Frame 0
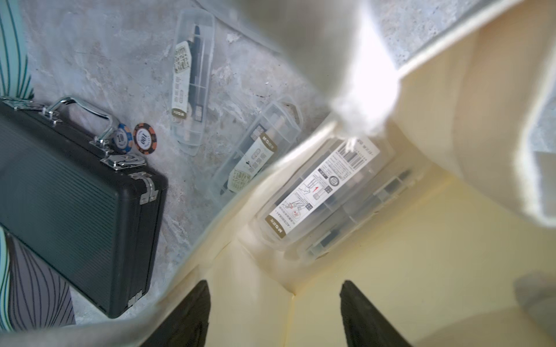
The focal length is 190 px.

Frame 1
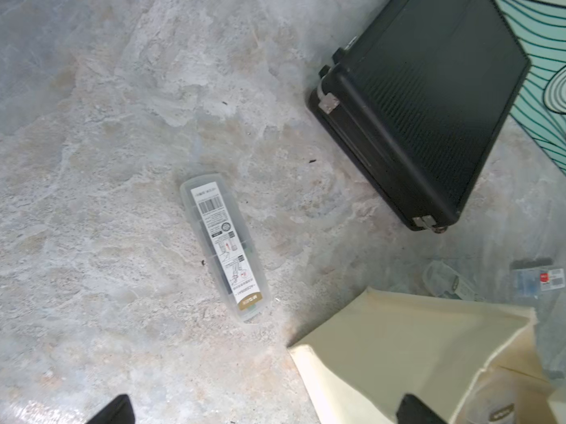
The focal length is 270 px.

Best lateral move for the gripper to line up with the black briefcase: right.
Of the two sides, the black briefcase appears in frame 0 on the left.
